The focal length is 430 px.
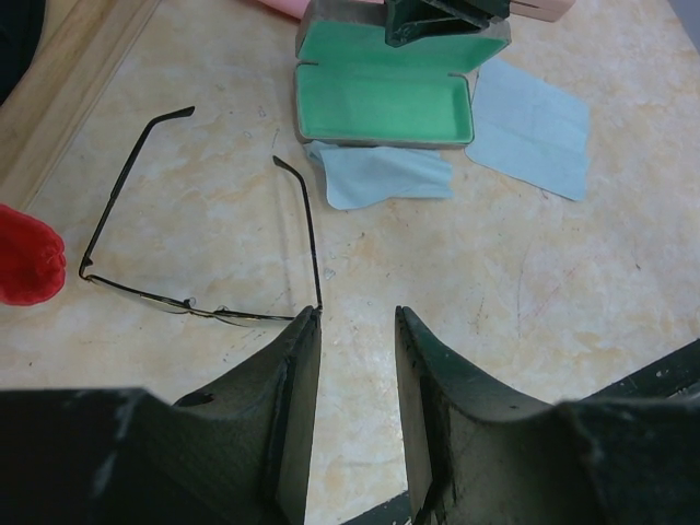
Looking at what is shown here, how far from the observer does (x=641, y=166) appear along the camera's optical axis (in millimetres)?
466

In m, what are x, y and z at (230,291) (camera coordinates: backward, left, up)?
(-0.302, 0.089, -0.020)

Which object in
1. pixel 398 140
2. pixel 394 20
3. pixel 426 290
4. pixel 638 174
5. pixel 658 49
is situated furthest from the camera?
pixel 658 49

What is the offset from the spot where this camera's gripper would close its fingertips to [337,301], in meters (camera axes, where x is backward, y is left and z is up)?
(-0.173, 0.015, -0.010)

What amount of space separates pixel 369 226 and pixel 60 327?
8.83 inches

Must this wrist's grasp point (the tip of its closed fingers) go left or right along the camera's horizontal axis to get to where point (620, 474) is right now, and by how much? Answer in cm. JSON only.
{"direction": "right", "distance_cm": 1.8}

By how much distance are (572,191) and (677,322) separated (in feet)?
0.537

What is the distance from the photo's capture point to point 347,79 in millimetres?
362

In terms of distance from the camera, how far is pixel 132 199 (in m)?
0.301

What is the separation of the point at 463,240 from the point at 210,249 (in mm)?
208

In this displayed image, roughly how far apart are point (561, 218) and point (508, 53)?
0.192 m

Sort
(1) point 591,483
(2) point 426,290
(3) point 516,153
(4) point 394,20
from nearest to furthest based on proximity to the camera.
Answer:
1. (1) point 591,483
2. (4) point 394,20
3. (2) point 426,290
4. (3) point 516,153

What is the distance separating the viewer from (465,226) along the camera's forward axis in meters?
0.376

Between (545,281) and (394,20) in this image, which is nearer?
(394,20)

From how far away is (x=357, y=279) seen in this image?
332 mm

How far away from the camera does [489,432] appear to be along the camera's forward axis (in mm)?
45

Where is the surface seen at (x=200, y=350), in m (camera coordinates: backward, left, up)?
(-0.285, 0.104, -0.058)

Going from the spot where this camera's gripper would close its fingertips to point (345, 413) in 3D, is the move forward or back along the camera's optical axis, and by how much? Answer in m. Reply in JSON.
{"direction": "forward", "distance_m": 0.151}

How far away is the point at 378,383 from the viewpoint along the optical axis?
1.030 feet

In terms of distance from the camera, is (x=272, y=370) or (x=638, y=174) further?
(x=638, y=174)

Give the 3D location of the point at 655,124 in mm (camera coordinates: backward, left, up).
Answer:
(-495, -352, 163)

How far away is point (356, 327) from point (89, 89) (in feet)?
0.836

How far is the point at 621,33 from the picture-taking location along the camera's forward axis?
1.733 ft

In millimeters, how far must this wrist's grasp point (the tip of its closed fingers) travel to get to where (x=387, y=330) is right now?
182

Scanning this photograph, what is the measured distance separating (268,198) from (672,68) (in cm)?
55.0

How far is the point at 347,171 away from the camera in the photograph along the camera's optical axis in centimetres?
34.6

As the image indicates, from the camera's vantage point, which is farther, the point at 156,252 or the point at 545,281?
the point at 545,281
